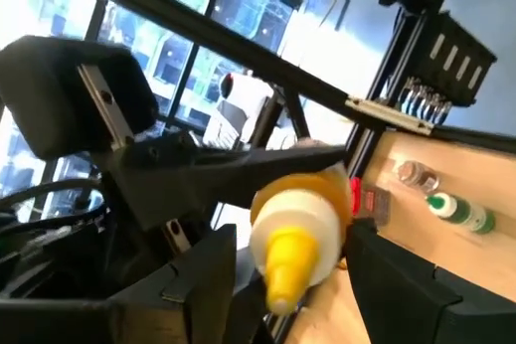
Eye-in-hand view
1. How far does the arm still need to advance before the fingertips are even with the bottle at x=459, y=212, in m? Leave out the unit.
0.255
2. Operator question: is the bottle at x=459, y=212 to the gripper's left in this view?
nope
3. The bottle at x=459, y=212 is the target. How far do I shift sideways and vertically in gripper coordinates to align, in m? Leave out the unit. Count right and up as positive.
0.230, -0.111
